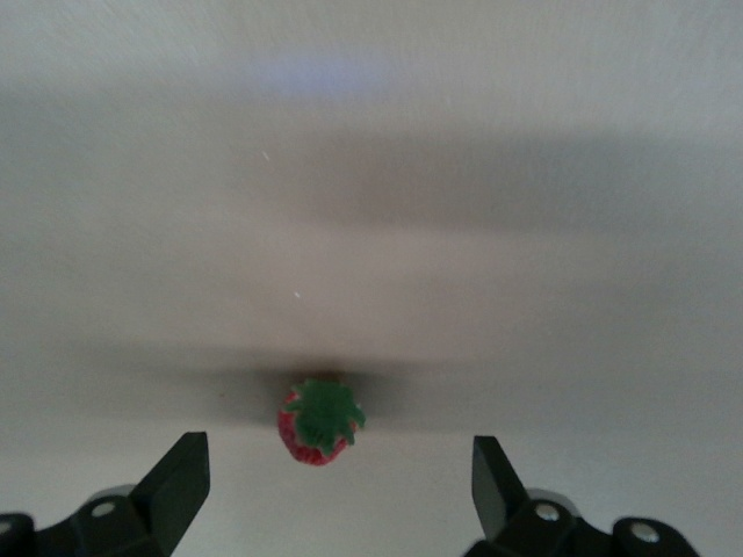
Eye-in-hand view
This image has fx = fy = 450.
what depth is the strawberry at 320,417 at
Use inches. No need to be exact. 7
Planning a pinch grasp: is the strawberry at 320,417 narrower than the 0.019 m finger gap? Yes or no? no
